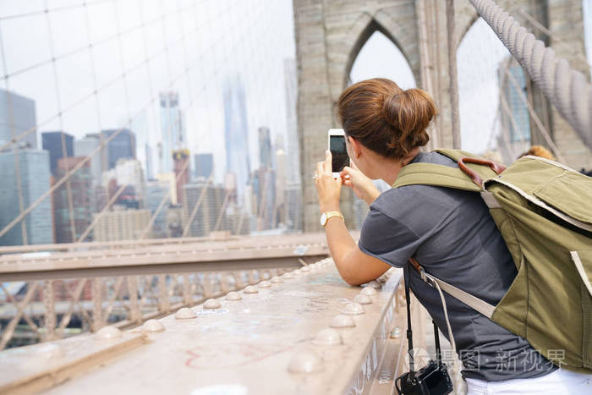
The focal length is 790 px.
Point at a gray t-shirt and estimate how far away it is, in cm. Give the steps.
Pixel: (455, 262)
Endpoints: (402, 188), (521, 377)
Span in pixels = √((521 - 402)² + (377 - 188)²) = 223 px
True span ≈ 47.9 cm
Distance from the camera = focal length · true span / span in pixels = 790 · 47.9 / 223 = 169.7 cm
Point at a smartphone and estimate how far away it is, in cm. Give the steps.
Pixel: (337, 150)
Endpoints: (335, 128), (338, 176)
Span in pixels = √((338 - 335)² + (176 - 128)²) = 48 px
True span ≈ 13.3 cm
Distance from the camera = focal length · true span / span in pixels = 790 · 13.3 / 48 = 218.9 cm
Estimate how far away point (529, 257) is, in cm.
158.1
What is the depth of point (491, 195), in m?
1.637
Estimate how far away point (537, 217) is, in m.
1.548
